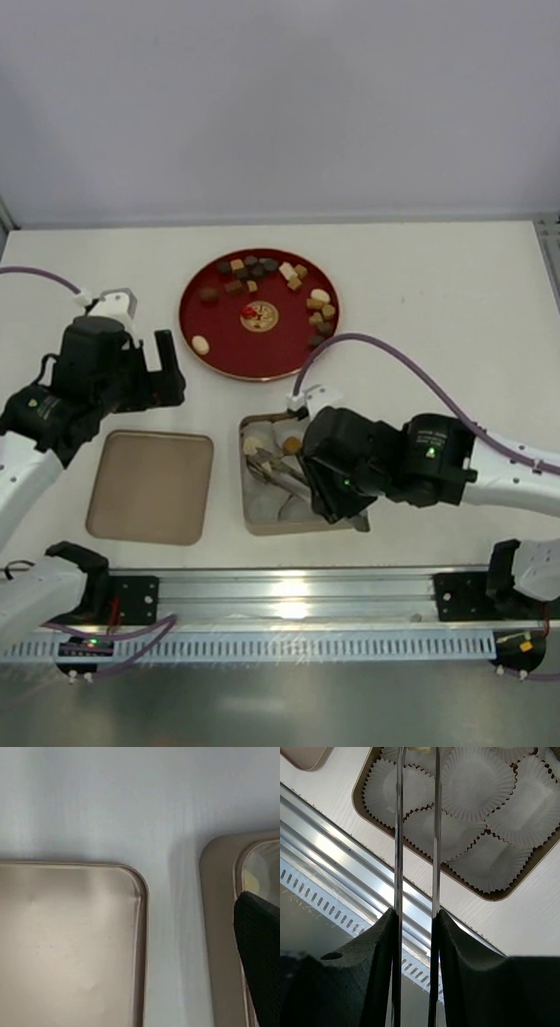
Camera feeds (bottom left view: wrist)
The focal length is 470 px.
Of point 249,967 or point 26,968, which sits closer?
point 249,967

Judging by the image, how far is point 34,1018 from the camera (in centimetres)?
32.4

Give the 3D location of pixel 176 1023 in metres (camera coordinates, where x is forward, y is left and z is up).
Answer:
(0.356, -0.026, -0.101)

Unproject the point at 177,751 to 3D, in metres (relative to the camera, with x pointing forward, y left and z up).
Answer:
(0.330, -0.027, 0.098)

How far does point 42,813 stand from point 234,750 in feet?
0.49

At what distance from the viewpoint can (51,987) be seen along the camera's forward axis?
12.78 inches

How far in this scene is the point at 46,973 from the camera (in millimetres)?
322

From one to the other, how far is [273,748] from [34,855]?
196mm

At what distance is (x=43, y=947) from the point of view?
319 millimetres

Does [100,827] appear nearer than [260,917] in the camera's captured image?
No

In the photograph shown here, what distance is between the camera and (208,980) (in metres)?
0.36

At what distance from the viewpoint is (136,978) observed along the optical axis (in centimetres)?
34.1

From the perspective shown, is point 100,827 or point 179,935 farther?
point 179,935

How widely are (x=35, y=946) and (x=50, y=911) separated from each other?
0.03 m

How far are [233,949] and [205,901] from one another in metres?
0.04

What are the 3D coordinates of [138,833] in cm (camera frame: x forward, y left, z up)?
(32.9, 0.1, 3.8)

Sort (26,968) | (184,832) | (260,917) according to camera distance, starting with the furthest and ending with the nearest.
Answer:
1. (184,832)
2. (26,968)
3. (260,917)

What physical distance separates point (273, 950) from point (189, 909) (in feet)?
0.74

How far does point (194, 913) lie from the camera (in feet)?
1.15

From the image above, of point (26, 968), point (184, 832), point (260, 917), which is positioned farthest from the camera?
point (184, 832)

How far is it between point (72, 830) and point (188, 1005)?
156 mm

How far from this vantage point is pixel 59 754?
0.31 meters

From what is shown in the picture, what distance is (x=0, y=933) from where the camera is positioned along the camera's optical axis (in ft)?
1.02
